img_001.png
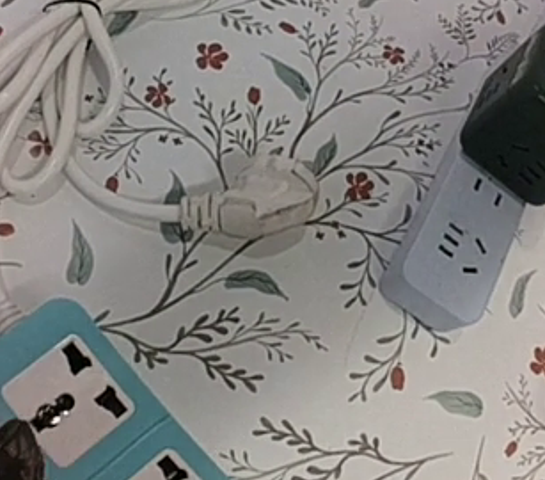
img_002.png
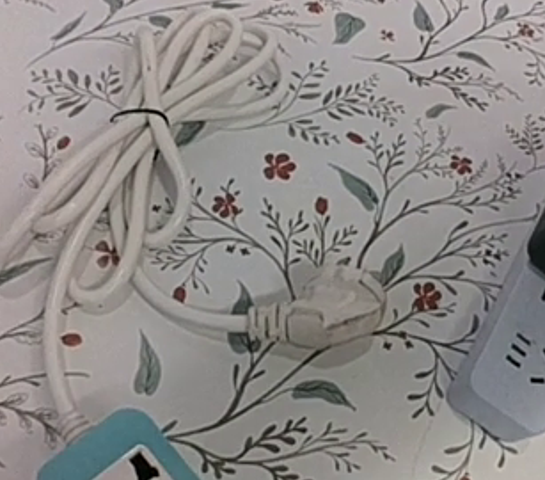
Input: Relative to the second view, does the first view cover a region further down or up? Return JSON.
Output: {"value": "down"}
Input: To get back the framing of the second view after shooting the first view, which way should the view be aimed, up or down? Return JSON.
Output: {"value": "up"}
